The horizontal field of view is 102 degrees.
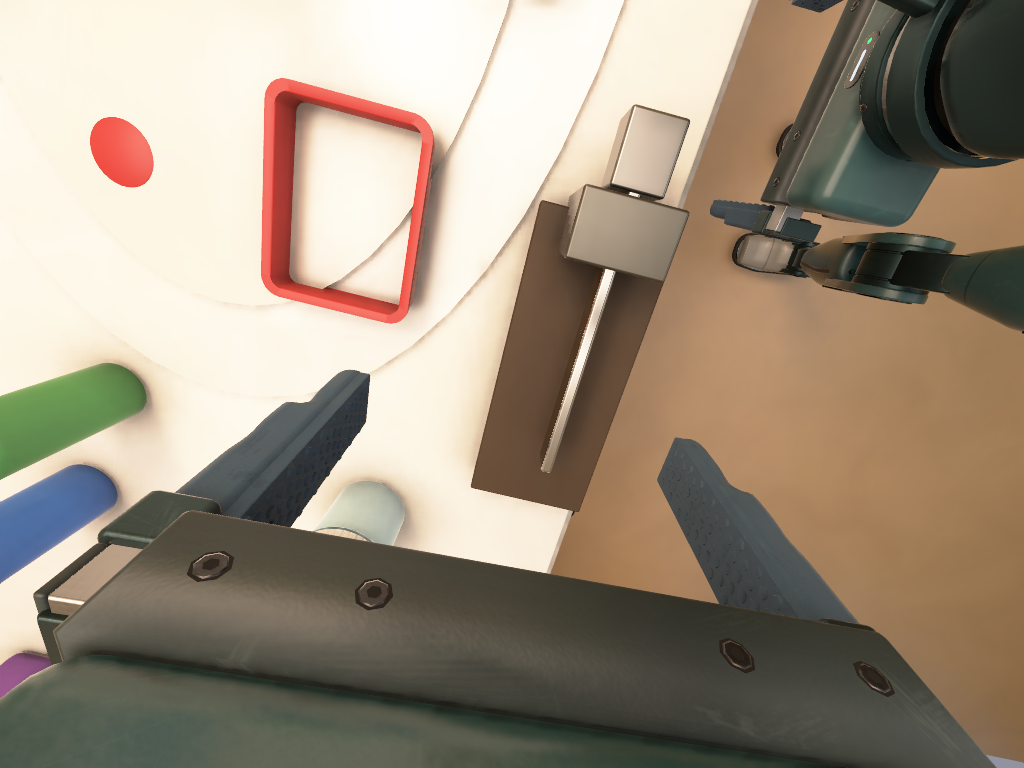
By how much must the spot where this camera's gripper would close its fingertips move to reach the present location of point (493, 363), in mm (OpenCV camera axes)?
(-19, -34, 203)

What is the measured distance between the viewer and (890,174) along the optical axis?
0.577ft

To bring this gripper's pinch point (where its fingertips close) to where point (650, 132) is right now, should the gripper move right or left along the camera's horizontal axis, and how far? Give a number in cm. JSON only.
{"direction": "right", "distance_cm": 7.0}

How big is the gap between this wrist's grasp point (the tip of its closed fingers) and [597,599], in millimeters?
92

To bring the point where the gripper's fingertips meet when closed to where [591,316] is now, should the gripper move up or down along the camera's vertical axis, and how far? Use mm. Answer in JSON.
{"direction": "up", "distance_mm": 59}

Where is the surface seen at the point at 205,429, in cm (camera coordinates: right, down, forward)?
(-28.8, 4.3, 38.9)

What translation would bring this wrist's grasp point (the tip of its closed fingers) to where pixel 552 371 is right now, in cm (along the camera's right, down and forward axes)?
(2.8, -2.6, 17.1)

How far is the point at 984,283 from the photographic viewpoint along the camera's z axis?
1.720 feet

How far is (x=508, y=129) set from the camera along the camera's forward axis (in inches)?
11.31

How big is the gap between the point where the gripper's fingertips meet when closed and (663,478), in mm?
56

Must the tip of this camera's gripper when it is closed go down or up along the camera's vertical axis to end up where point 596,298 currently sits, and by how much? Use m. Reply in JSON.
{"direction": "up", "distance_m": 0.069}

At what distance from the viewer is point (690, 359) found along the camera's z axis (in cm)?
124.2

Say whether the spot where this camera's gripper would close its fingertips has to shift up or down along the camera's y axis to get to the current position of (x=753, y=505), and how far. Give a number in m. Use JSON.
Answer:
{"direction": "down", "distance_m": 0.018}

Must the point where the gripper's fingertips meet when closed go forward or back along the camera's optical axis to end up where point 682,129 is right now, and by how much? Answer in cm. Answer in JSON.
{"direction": "forward", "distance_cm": 6.6}

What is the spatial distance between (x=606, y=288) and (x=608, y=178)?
6.1 centimetres

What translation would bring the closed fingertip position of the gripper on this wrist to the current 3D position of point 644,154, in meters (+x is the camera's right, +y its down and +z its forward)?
(0.068, -0.140, 0.070)

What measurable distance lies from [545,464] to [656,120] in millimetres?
218

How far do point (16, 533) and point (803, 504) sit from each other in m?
1.781

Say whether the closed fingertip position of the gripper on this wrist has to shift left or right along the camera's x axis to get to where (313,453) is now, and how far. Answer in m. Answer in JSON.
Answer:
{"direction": "left", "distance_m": 0.054}

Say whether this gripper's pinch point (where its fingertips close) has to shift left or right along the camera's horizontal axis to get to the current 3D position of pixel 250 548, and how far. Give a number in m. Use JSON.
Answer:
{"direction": "left", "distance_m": 0.039}
